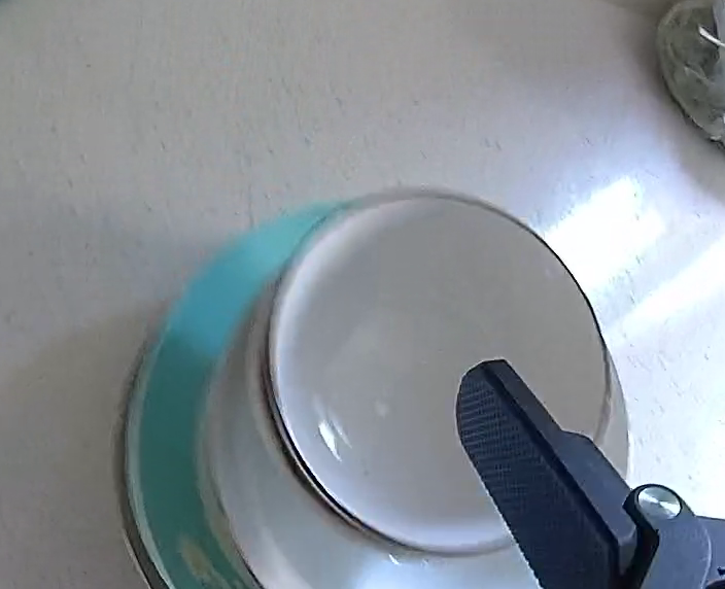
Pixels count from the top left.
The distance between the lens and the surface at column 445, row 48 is 399 millimetres.
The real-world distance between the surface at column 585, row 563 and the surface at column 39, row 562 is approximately 202 millimetres.
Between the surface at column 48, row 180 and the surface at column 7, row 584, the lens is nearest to the surface at column 7, row 584.
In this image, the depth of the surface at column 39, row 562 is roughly 204 millimetres.
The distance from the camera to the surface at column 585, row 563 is 81 millimetres.
